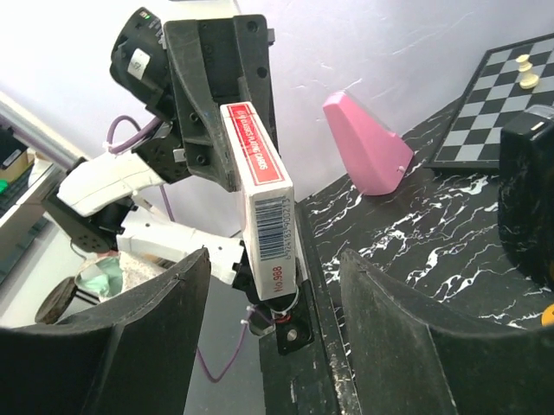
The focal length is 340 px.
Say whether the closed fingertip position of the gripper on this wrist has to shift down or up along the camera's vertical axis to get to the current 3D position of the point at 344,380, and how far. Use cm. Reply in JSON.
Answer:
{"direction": "down", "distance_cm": 22.0}

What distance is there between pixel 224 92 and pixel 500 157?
0.930 ft

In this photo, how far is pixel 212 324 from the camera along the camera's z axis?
741 millimetres

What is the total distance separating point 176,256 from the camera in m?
0.531

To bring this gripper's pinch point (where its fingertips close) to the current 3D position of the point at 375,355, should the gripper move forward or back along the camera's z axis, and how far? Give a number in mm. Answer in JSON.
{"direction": "back", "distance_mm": 56}

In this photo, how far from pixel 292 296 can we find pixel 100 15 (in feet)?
1.952

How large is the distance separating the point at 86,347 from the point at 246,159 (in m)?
0.101

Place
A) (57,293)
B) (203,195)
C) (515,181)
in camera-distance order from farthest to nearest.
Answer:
1. (57,293)
2. (203,195)
3. (515,181)

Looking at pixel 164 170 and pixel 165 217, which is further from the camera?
pixel 165 217

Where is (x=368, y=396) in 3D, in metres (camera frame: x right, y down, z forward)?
(0.027, 0.055, 0.101)

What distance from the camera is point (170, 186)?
0.821 meters

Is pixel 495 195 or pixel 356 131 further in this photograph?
pixel 356 131

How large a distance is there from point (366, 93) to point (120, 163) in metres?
0.525

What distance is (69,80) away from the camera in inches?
25.19

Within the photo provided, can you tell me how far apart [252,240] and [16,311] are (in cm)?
269.2

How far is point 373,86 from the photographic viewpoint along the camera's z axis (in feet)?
2.338

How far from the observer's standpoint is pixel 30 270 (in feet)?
7.568

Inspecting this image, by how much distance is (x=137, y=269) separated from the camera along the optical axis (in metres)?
0.874

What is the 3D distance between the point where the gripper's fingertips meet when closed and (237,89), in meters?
0.130

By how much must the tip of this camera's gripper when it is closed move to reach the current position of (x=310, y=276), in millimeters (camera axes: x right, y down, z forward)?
(64, 104, 496)

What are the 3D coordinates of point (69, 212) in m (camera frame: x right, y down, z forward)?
(-0.289, 0.002, 0.468)

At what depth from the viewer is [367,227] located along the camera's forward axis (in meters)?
0.629

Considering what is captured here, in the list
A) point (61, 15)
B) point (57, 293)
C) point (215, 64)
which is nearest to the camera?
point (215, 64)

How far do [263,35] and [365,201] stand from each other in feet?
1.632

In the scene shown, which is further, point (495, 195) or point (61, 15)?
point (61, 15)

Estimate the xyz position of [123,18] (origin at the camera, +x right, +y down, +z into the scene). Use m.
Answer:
(-0.270, -0.338, 0.588)

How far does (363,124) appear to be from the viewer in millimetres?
595
